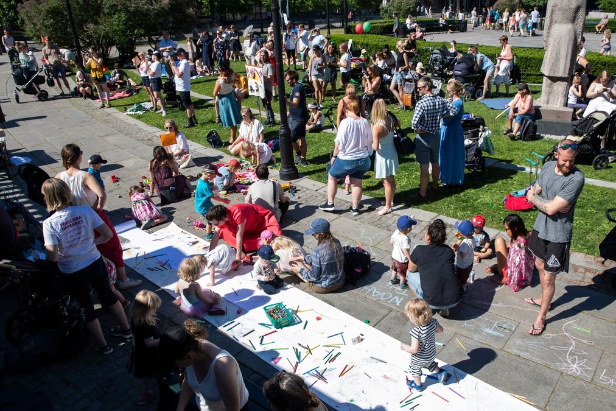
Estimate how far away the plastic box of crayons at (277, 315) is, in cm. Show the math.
Edge pixels: (274, 303), (284, 327)
Actual size ≈ 29.5 cm
Size in pixels = √((284 - 274)² + (327 - 303)²) = 26 px
Focal length ≈ 490 px
Depth = focal length · actual size / size in pixels = 490 · 29.5 / 26 = 556.0 cm
